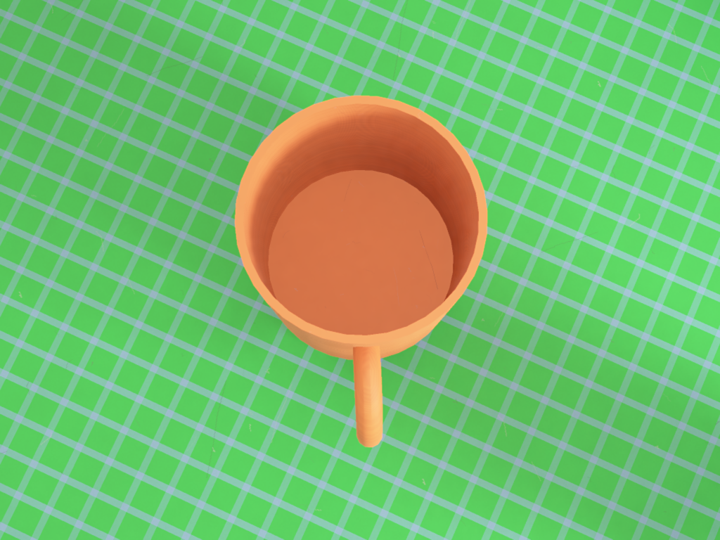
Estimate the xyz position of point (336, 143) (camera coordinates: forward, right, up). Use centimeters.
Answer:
(42.6, -1.0, 5.1)

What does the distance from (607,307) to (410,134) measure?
13.6 centimetres

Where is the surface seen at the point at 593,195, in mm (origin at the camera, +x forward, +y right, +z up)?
(481, 107, 34)

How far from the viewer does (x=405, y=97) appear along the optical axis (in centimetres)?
48.7

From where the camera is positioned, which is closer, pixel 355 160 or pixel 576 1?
pixel 355 160

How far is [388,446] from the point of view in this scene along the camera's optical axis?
46.5 cm

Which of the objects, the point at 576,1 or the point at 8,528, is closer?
the point at 8,528

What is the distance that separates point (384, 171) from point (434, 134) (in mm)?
94

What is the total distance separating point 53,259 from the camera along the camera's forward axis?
477mm

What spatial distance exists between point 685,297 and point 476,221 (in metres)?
0.145

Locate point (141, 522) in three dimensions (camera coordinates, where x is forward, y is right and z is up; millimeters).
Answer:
(461, -95, -110)

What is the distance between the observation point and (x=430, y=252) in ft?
1.552

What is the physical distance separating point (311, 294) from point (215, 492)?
3.80 inches

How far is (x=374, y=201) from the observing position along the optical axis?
18.75 inches

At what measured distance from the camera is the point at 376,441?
1.297 ft

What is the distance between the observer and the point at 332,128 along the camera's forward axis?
1.324 feet

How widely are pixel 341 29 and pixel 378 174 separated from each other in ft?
0.236

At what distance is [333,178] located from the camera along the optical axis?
478 mm

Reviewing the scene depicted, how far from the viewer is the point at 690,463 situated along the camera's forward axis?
1.523ft

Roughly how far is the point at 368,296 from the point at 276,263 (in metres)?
0.044
